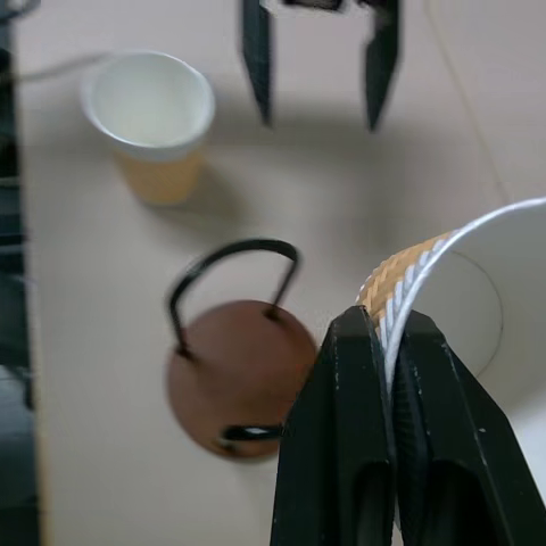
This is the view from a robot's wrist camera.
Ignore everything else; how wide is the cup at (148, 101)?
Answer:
Maybe 0.073m.
